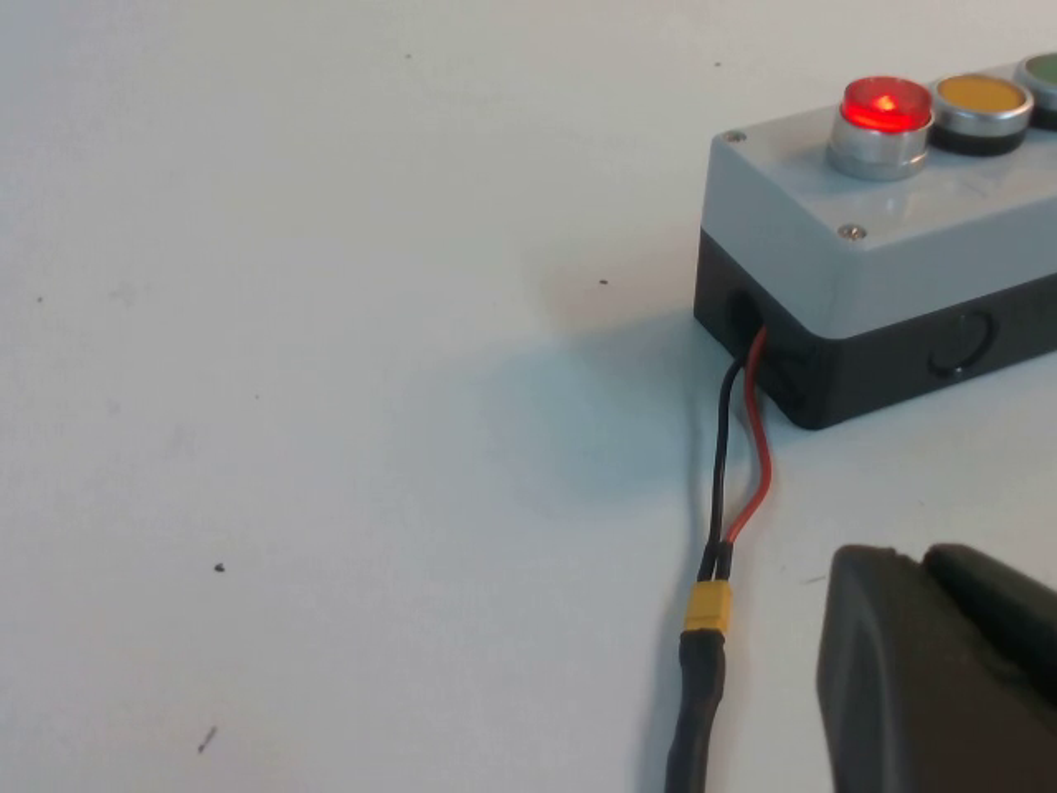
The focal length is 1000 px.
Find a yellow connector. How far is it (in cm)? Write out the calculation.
Pixel: (714, 607)
Opposite edges: (687, 604), (730, 608)
Apparent size = √((730 − 687)² + (608 − 604)²) = 43 px
Real size ≈ 1.0 cm
Distance from the camera = focal length × real size ÷ apparent size = 1000 × 1.0 ÷ 43 = 23.3 cm
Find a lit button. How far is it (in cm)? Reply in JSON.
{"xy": [884, 108], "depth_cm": 27.3}
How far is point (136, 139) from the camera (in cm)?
47.6
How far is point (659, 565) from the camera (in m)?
0.266
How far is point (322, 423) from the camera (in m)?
0.315
